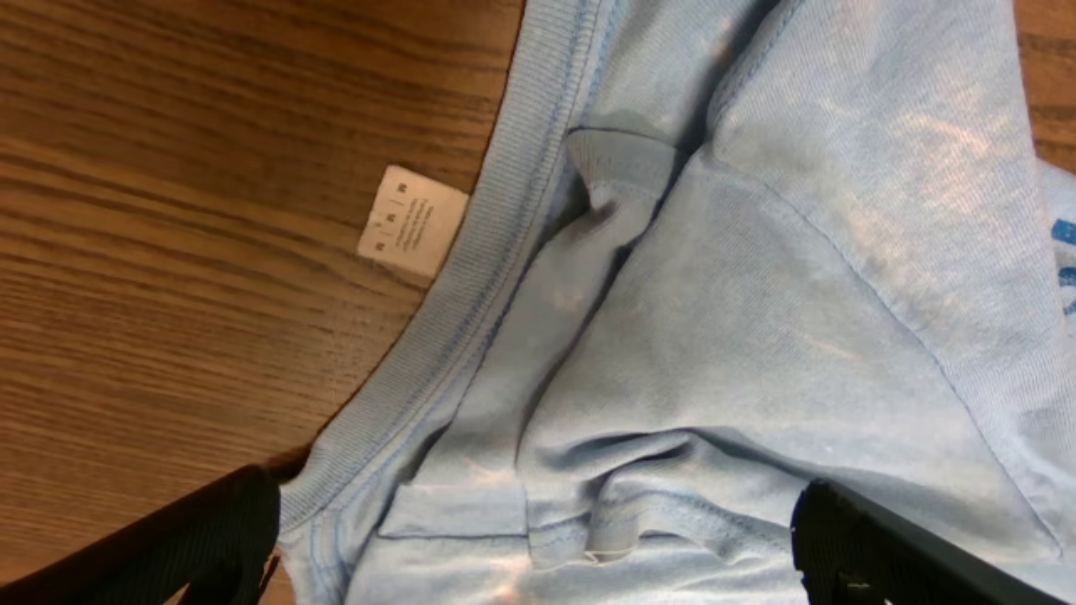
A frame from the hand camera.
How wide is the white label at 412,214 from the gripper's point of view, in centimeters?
2.3
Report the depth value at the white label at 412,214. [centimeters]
14.6
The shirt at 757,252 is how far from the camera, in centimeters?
13.8
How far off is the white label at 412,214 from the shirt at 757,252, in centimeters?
9.0
